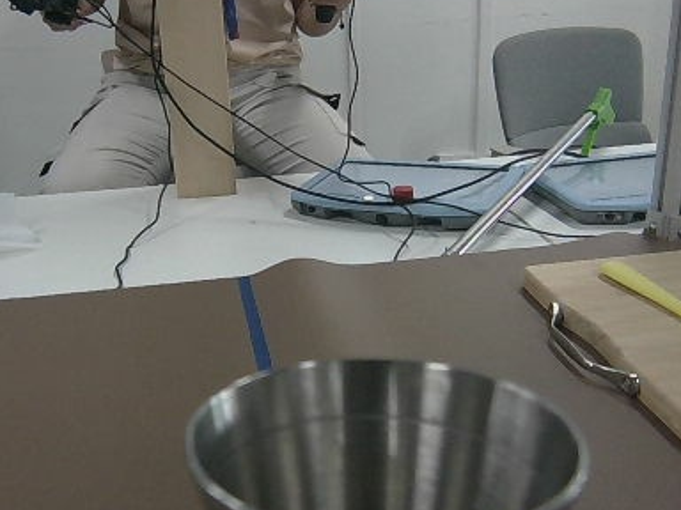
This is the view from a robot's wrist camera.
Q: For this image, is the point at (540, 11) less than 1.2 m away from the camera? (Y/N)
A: N.
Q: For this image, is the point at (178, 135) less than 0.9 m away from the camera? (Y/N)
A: N.
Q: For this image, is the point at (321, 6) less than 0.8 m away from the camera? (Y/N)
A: N.
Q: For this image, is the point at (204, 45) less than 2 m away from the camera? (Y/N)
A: Y.
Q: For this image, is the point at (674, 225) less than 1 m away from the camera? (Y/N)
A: Y.
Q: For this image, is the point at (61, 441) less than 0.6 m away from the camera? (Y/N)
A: Y.
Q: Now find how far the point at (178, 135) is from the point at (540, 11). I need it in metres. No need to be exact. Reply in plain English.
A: Looks like 1.8 m.
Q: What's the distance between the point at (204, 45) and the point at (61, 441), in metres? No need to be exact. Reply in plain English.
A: Looks like 0.8 m.
